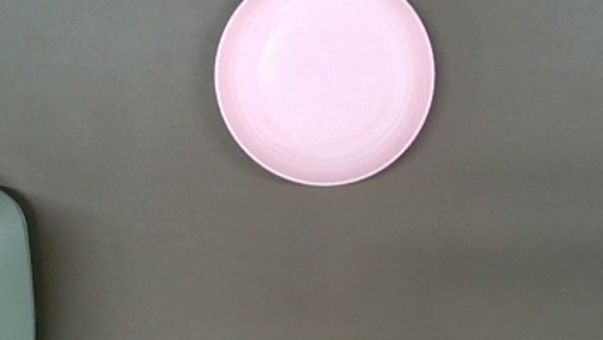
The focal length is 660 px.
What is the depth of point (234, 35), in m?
0.605
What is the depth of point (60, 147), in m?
0.640
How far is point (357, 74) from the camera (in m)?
0.620
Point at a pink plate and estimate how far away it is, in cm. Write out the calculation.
Position in the image: (327, 60)
Endpoints: (216, 75), (433, 75)
Apparent size = 433 - 216 = 217 px
Physical size ≈ 19.8 cm
Distance from the camera = focal length × physical size / apparent size = 660 × 19.8 / 217 = 60.2 cm
